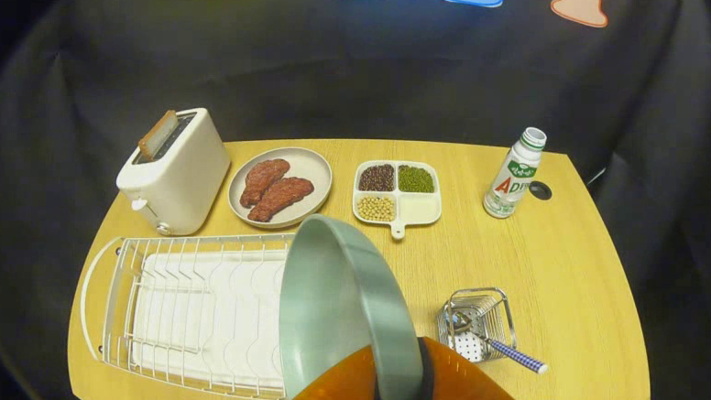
Q1. I need the actual distance from the basket at x=479, y=316 to the bottle at x=515, y=173, not the on-screen one. Roughly is fine.
A1. 24 cm.

Q2. what's the real distance the table at x=590, y=286 to the rack at x=196, y=314
Roughly is fine.
A2. 63 cm.

Q3. How far apart are the white toaster at x=175, y=172 and the dish at x=280, y=187 in real space, point to point? Roughly is fine.
A3. 20 cm.

Q4. Could you estimate how far the white toaster at x=175, y=172 is from the camera? Roughly is fine.
A4. 42 cm.

